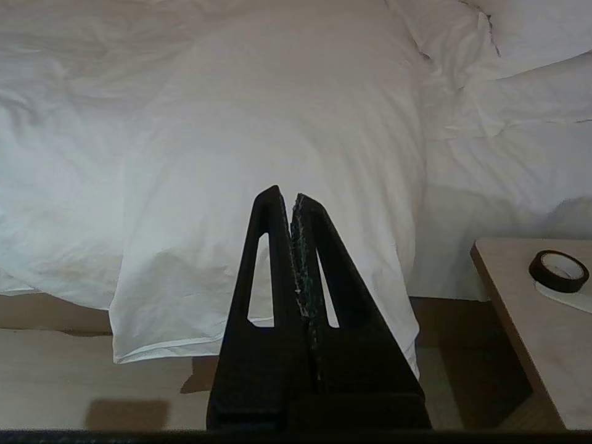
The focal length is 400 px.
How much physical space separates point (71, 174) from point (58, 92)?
0.568 ft

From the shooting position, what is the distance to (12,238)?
52.5 centimetres

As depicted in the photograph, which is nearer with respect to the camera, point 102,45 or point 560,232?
point 560,232

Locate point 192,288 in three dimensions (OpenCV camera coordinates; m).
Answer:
(-0.129, 0.082, 0.481)

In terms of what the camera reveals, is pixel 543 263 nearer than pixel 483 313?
Yes

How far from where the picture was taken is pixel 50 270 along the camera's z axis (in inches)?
21.55

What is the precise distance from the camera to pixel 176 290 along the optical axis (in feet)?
1.578

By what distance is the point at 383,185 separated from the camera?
46.0 centimetres

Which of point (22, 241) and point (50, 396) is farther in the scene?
point (50, 396)

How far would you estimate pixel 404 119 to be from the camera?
512 mm

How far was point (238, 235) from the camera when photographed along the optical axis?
0.450 meters

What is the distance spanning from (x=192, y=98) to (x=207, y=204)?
170 millimetres

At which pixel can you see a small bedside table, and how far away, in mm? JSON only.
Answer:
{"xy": [581, 333], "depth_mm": 466}

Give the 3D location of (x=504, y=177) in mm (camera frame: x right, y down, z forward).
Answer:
(290, -62, 583)

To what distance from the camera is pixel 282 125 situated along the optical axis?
0.484 metres

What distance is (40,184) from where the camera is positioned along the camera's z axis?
0.512 meters

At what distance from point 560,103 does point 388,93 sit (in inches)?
11.19

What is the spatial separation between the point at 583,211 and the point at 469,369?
1.620 ft
